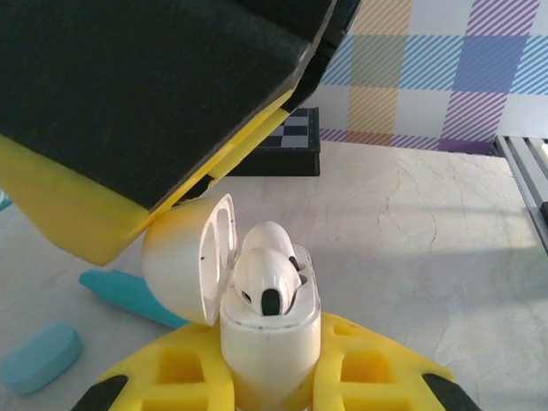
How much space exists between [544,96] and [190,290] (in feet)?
2.312

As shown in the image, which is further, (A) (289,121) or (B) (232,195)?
(A) (289,121)

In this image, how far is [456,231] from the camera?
0.416 m

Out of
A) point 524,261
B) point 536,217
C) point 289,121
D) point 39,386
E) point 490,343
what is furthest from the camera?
point 289,121

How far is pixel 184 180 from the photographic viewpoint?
0.054 meters

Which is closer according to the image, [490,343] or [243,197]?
[490,343]

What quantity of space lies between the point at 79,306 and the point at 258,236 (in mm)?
343

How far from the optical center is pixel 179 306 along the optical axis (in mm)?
65

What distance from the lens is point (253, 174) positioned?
1.783 ft

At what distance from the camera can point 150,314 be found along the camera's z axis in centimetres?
31.6

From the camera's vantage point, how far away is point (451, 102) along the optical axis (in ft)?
2.002

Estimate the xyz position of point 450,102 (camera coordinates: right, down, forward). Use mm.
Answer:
(310, -182, 611)

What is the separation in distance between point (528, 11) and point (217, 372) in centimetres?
67.2

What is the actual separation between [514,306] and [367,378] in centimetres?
33.8

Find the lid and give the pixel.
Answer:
[183, 259]

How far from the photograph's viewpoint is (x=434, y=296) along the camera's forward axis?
13.44 inches

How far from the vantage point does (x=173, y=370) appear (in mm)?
69

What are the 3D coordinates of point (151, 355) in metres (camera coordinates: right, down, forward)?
(-0.024, 0.029, 0.066)

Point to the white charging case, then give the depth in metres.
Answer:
(267, 347), 0.059 metres
